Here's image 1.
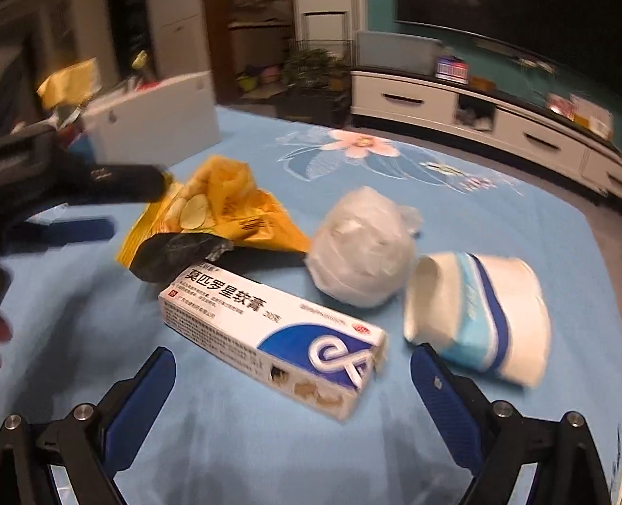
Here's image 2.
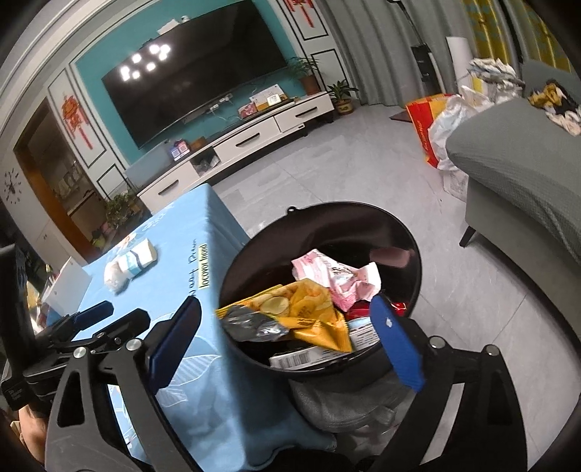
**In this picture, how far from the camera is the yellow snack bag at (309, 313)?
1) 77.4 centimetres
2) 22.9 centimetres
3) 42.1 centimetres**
2) 22.9 centimetres

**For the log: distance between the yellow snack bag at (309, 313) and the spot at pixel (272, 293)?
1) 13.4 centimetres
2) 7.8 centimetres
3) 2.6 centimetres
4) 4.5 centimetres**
4) 4.5 centimetres

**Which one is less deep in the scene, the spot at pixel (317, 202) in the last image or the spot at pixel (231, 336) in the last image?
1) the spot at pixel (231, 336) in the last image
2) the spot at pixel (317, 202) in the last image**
1) the spot at pixel (231, 336) in the last image

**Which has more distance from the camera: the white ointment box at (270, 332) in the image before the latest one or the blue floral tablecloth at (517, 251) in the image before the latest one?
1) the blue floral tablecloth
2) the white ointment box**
1) the blue floral tablecloth

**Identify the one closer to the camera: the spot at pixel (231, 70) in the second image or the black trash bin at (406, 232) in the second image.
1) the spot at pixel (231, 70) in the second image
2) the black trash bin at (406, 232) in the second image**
2) the black trash bin at (406, 232) in the second image

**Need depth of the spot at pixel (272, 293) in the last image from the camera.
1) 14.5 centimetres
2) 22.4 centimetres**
2) 22.4 centimetres

